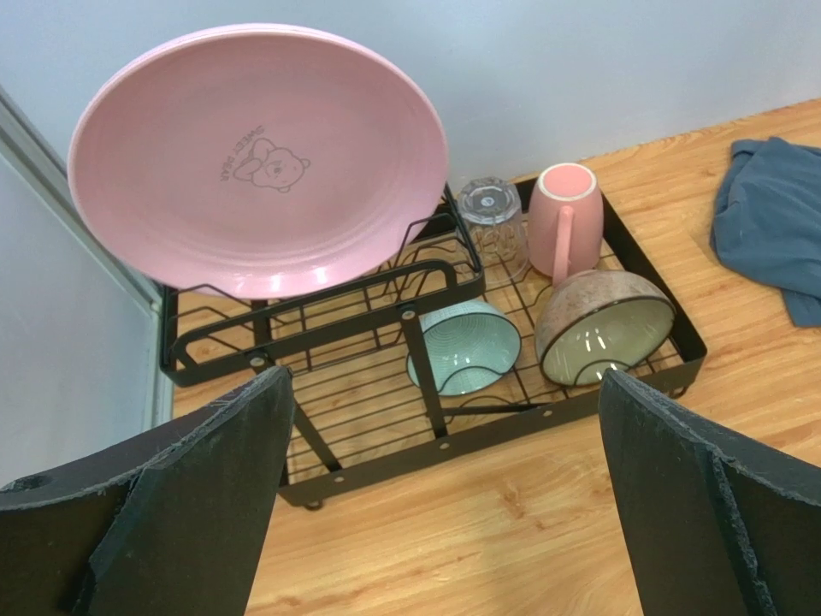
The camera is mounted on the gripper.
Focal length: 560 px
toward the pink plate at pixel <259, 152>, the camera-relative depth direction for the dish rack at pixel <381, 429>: closer
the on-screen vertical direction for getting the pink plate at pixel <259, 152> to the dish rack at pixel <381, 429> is down
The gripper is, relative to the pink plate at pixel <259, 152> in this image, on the right.
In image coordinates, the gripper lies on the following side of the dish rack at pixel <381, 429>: right.
